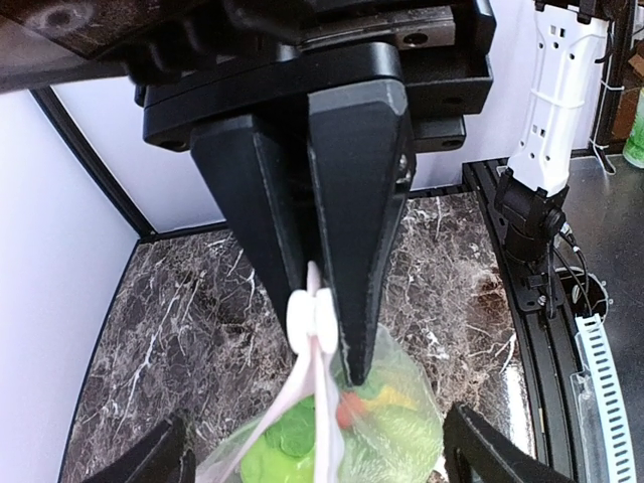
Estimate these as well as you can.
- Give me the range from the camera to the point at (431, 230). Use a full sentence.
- The estimated depth of the point at (431, 230) from the camera is 20.4 inches.
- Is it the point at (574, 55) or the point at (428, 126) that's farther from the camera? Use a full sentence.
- Ranking the point at (574, 55) and the point at (428, 126) by depth, the farther comes out as the point at (574, 55).
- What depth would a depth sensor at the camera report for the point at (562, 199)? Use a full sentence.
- Looking through the camera, the point at (562, 199) is about 12.8 inches away.
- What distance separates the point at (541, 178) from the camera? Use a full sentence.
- Relative to the camera, the point at (541, 178) sits at a depth of 11.9 inches.
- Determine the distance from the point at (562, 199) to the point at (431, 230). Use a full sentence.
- The actual distance between the point at (562, 199) and the point at (431, 230) is close to 8.7 inches.
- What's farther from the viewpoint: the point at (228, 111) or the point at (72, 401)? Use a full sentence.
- Measured from the camera, the farther of the point at (228, 111) and the point at (72, 401) is the point at (72, 401).
